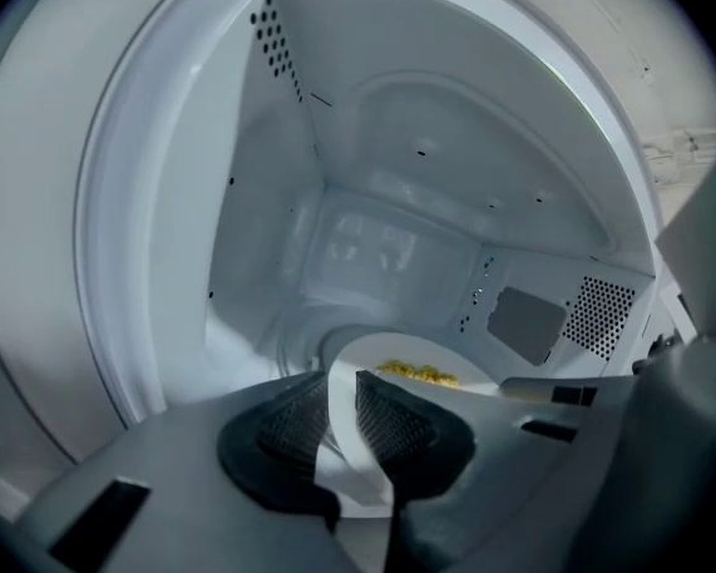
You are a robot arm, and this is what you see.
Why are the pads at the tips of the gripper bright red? They aren't red; the pads at the gripper's tips are black.
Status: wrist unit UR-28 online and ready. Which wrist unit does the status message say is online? The status message says wrist unit UR-28 is online.
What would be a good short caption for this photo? Gripper reaching into a microwave
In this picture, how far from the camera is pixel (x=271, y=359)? 0.136 m
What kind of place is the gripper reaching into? It is reaching into the open white interior of what looks like a microwave oven.
